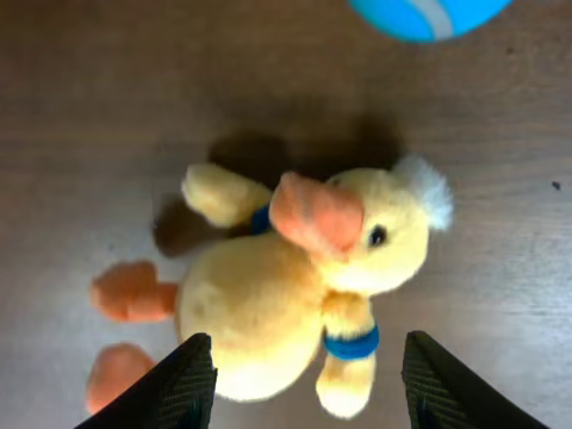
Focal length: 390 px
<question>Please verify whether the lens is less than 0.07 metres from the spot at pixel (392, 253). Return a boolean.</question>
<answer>False</answer>
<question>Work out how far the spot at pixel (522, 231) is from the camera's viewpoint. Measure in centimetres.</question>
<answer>17.2</answer>
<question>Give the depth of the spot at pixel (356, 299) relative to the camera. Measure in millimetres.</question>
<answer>150</answer>
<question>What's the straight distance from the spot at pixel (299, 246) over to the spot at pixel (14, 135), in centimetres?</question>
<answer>14.7</answer>
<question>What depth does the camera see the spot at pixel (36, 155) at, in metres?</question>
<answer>0.191</answer>
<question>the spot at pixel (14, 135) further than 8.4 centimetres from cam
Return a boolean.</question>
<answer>True</answer>
